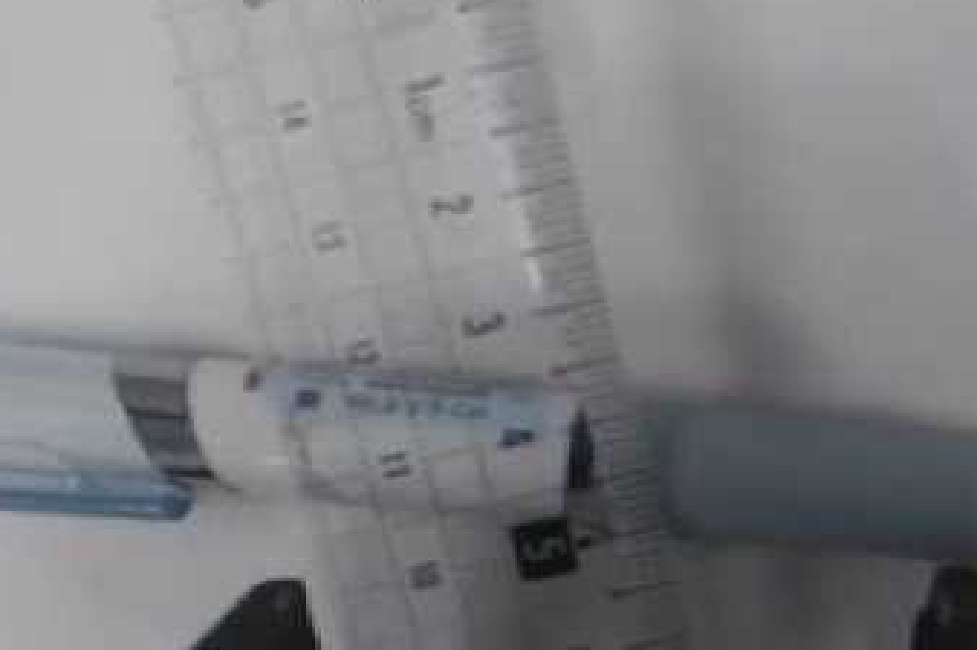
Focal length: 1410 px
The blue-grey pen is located 2.3 cm from the end effector's fingertips.
